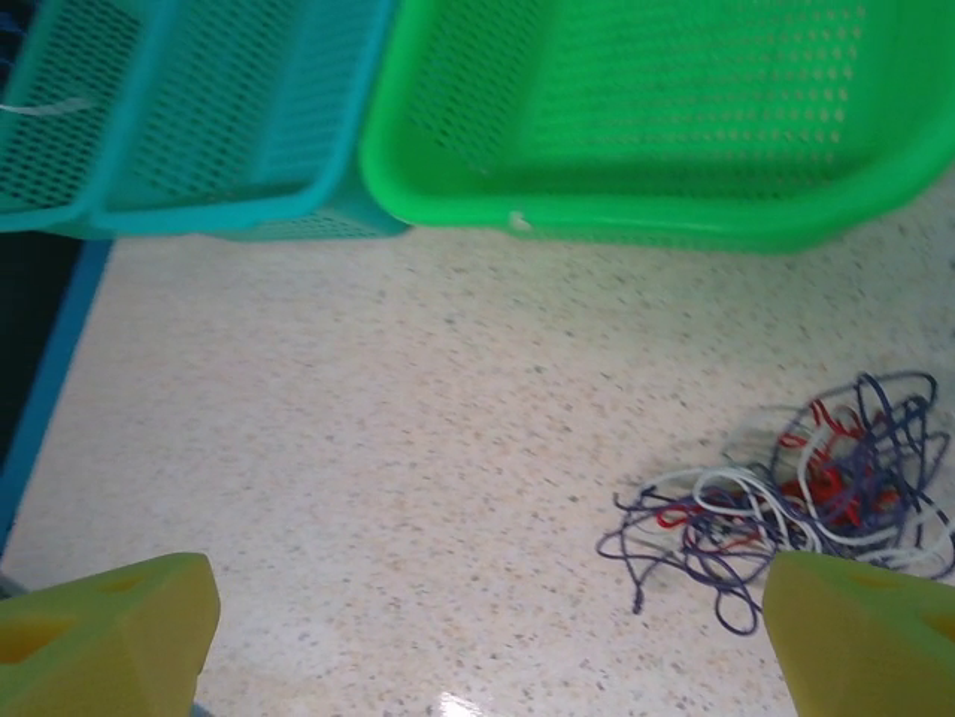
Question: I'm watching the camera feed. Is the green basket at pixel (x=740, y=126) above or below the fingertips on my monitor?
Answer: Above

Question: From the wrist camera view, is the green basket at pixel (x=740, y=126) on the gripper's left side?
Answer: No

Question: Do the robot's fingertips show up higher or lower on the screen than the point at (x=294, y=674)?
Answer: Higher

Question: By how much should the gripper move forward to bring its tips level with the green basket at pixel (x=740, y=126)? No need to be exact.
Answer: 26 centimeters

